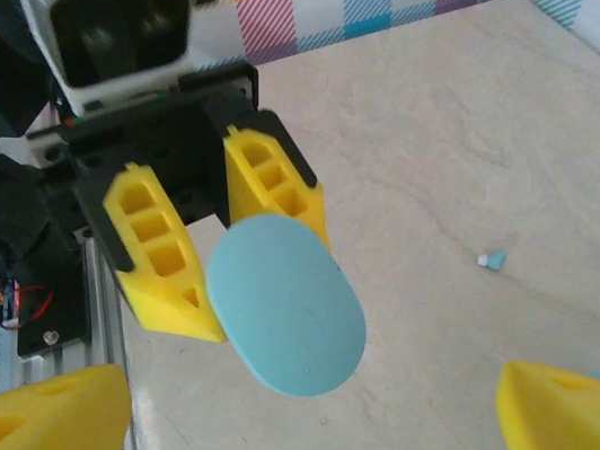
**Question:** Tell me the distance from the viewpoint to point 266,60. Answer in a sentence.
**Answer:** Point 266,60 appears at a camera distance of 29.4 in.

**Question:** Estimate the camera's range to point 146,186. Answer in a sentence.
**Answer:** From the lens, point 146,186 is about 5.9 in away.

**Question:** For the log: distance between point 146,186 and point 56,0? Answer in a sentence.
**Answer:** Going straight from point 146,186 to point 56,0 covers 2.4 in.

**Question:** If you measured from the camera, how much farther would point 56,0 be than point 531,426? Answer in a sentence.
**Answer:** Along the optical axis, point 56,0 is offset behind point 531,426 by 1.1 in.

